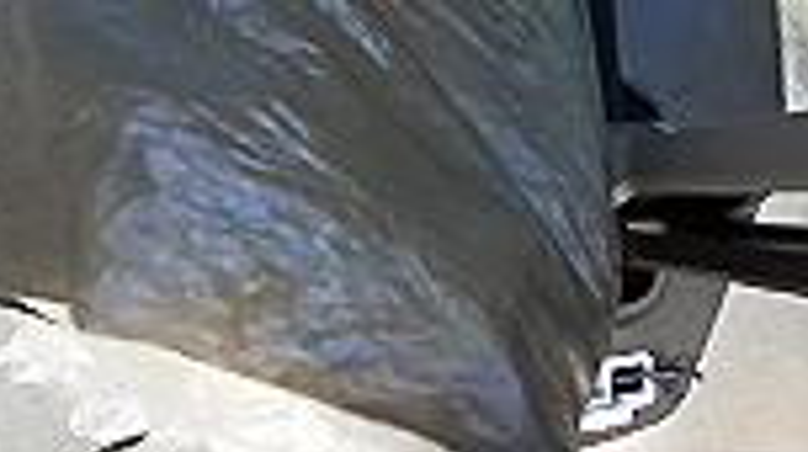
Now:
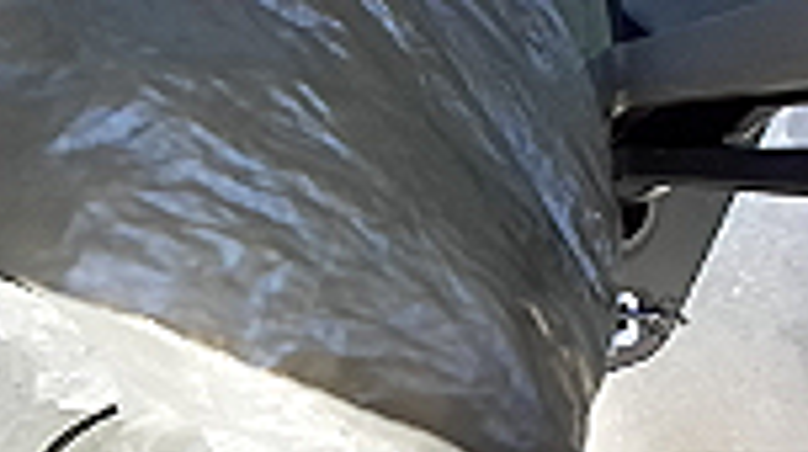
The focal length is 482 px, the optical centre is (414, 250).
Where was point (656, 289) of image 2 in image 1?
[672, 348]
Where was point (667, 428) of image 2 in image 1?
out of view
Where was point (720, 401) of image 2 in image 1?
[740, 451]
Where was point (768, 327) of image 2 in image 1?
[783, 372]
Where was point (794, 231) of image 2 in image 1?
hidden
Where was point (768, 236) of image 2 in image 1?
hidden
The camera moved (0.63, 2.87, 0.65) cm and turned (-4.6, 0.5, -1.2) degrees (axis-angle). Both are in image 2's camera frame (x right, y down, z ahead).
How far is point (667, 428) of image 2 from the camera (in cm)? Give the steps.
Same point in image 1: out of view, so can't triangulate
Depth by eye ~ 109.5 cm
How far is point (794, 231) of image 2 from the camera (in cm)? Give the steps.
Same point in image 1: hidden, so can't triangulate
Depth by eye ~ 112.1 cm
